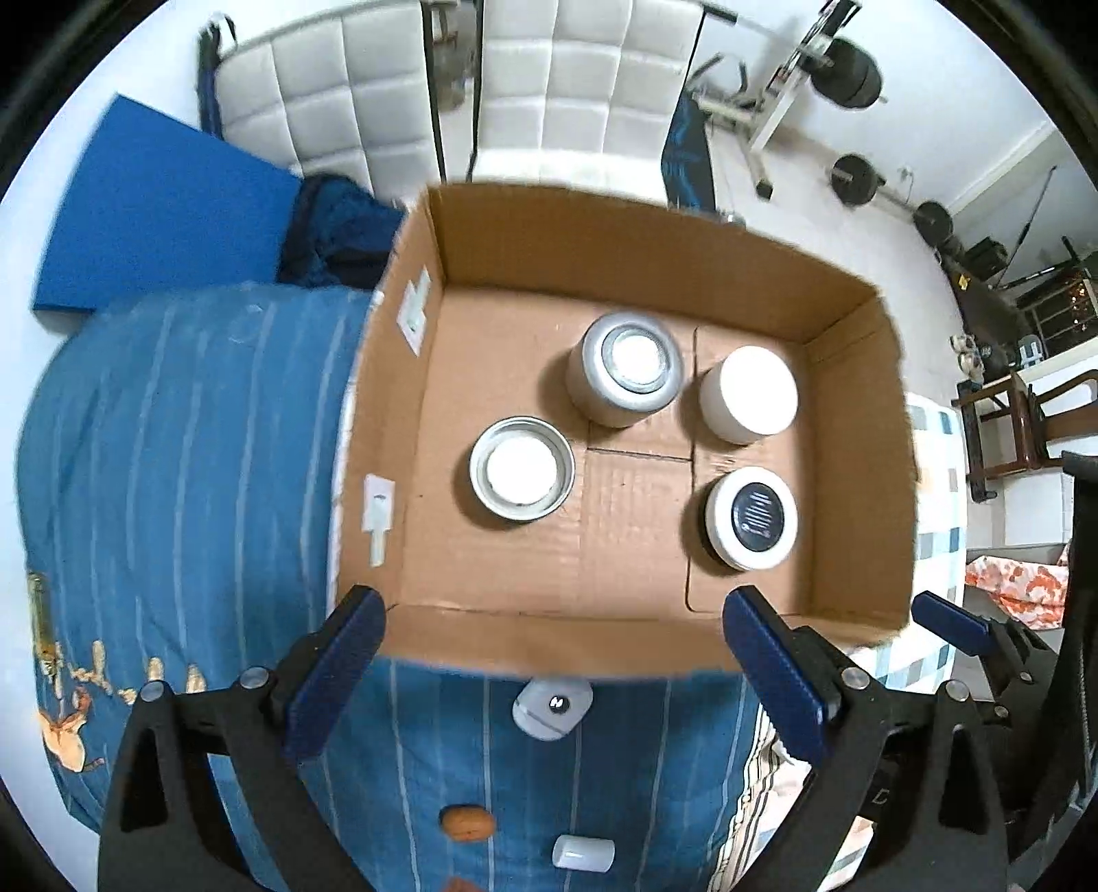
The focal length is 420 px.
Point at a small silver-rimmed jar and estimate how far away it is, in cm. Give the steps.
Pixel: (522, 471)
Edge pixels: (484, 506), (559, 432)
Span in pixels = sqrt((559 - 484)**2 + (506 - 432)**2) = 105 px
Real span ~ 6.5 cm
Distance = focal length * real span / span in pixels = 420 * 6.5 / 105 = 26.0 cm
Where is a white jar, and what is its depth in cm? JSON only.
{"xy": [750, 393], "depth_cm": 27.2}
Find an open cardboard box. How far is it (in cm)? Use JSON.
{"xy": [618, 646], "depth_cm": 21.2}
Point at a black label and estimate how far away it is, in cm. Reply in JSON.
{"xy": [752, 519], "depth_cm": 26.1}
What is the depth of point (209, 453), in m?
0.27
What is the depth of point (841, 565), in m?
0.26
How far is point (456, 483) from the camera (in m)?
0.29
